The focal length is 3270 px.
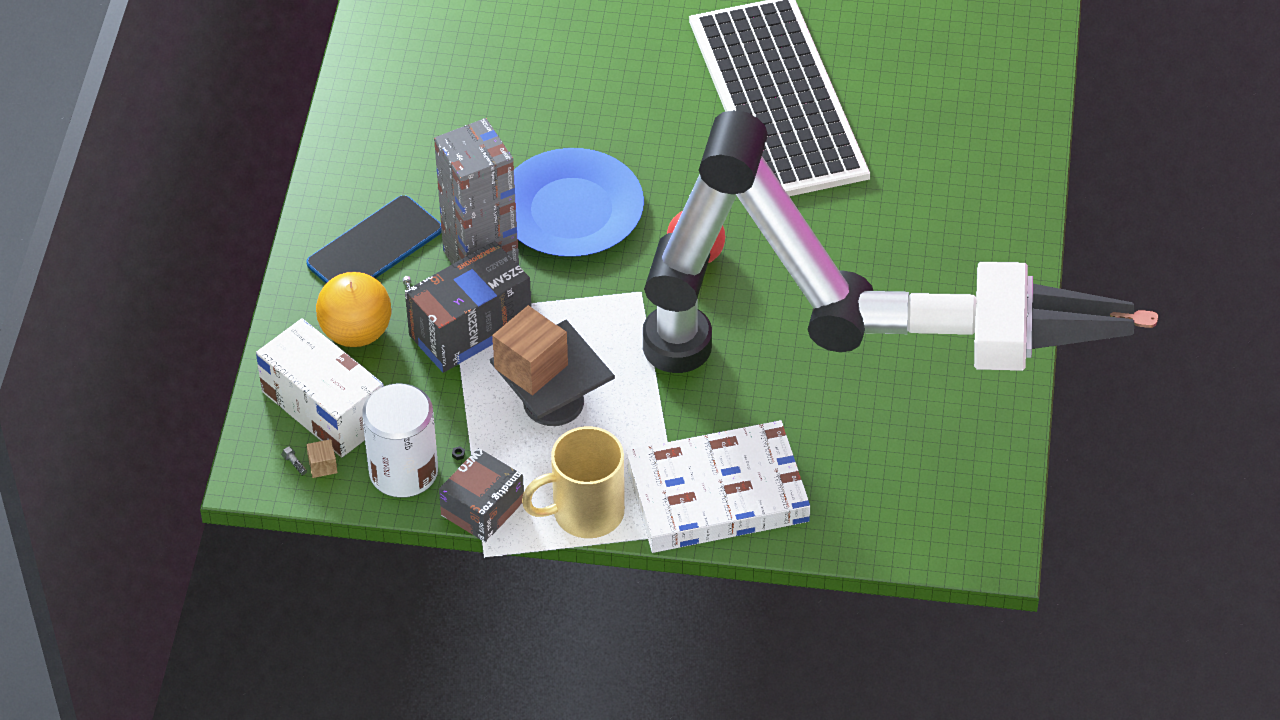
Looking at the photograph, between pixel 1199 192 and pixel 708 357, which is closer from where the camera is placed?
pixel 708 357

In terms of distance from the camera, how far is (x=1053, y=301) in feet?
11.185

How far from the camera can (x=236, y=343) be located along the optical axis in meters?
4.502

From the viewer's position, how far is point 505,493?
343.3 cm

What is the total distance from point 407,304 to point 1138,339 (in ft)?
4.606

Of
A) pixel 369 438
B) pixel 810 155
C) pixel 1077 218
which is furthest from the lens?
pixel 1077 218

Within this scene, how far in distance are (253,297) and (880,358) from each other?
1269mm

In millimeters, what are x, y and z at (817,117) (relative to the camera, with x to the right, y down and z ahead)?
(207, -282, 3812)

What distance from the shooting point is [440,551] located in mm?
4388

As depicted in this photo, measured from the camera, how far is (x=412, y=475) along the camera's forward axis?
3459 millimetres

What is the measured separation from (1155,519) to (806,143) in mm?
929

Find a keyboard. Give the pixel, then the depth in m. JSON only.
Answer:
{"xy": [782, 92], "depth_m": 3.838}

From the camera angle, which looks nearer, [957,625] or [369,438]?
[369,438]

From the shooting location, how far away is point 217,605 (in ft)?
14.223

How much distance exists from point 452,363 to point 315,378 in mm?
168

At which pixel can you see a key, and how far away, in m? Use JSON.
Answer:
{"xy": [1140, 318], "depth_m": 3.392}

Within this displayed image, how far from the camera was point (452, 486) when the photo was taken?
343.7cm

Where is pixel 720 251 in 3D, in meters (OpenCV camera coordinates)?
(0.090, -0.122, 3.671)

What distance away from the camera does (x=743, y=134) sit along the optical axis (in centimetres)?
332.6
